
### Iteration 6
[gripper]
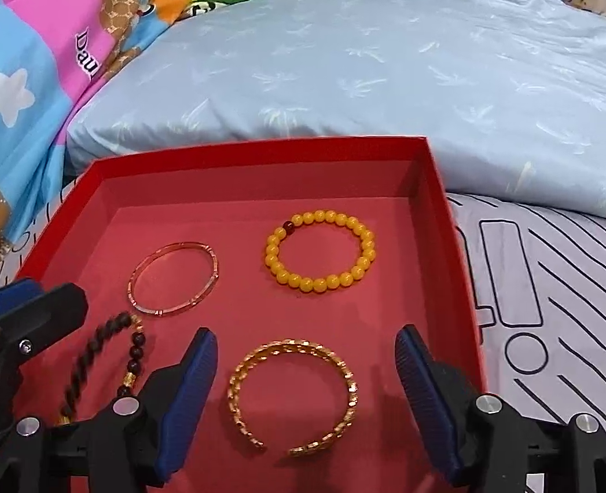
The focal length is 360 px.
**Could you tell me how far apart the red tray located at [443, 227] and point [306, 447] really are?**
0.119 m

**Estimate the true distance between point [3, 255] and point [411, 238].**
0.372 m


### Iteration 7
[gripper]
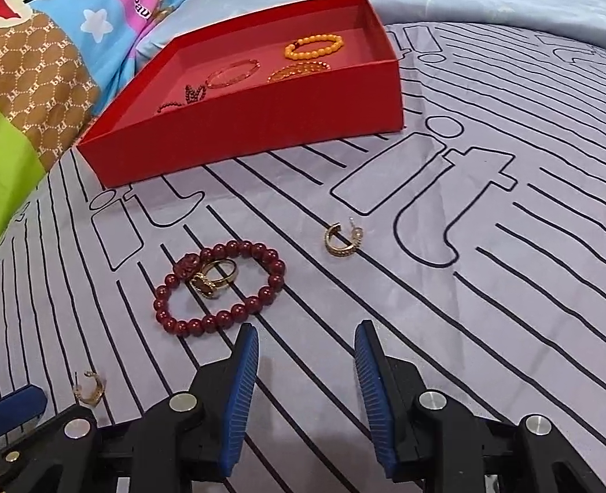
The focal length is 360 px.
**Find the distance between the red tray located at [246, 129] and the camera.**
0.222 m

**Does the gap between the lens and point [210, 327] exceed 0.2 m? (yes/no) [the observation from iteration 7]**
no


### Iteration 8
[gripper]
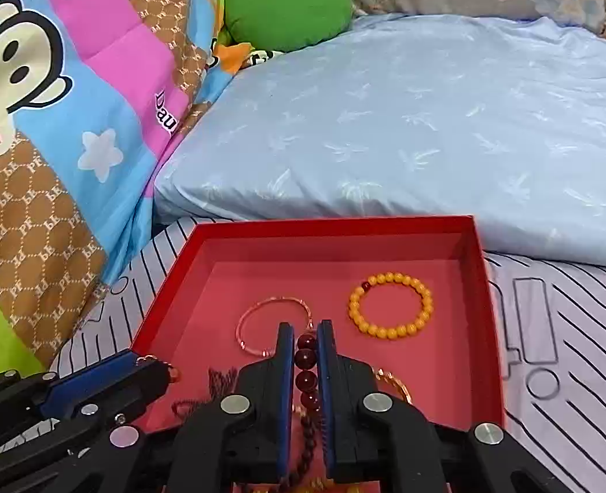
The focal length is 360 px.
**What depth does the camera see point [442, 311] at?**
0.254 m

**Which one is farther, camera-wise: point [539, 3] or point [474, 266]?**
point [539, 3]

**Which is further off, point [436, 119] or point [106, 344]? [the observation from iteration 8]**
point [436, 119]

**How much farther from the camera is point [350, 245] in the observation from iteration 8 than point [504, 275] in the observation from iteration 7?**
0.156 m


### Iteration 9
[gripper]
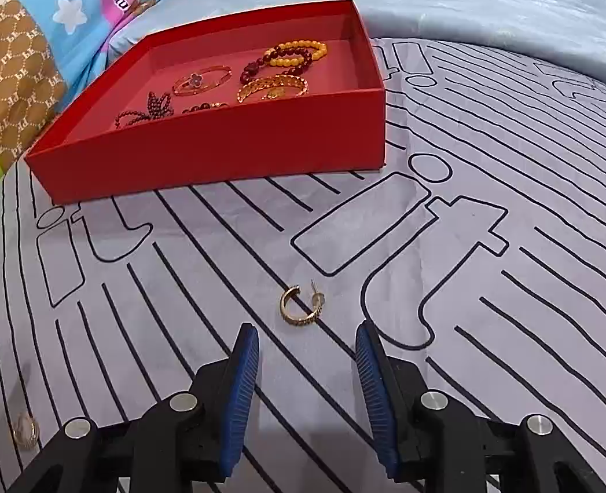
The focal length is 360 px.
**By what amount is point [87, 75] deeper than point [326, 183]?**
0.219 m

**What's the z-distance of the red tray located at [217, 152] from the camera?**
0.191 m

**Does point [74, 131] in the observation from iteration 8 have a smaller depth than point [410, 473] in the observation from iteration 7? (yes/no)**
no

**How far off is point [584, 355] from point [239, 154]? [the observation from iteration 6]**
0.239 m

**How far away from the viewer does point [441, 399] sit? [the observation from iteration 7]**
0.074 m

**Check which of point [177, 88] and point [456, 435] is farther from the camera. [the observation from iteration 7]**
point [177, 88]

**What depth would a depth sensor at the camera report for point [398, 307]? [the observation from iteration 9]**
0.143 m

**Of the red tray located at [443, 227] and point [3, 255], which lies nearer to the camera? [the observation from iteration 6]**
the red tray located at [443, 227]

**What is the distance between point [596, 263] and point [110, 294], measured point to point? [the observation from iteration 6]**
0.321 m

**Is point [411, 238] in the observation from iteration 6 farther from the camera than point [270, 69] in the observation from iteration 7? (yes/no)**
no

